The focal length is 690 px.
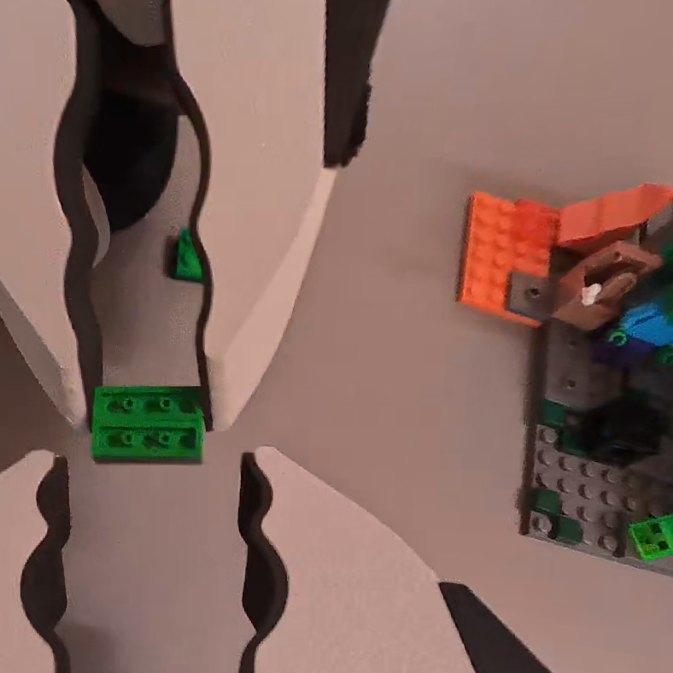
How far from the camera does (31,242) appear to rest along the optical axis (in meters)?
0.133

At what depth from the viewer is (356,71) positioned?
0.452 feet

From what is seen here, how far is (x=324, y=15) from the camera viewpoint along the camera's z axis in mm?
136

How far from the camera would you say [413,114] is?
31.4 centimetres

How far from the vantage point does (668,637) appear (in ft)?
0.812

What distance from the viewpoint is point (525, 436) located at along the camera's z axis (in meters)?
0.263

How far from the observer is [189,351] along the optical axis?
22.6 centimetres

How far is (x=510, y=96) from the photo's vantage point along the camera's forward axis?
0.339m

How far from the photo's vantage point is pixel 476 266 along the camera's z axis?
283 mm
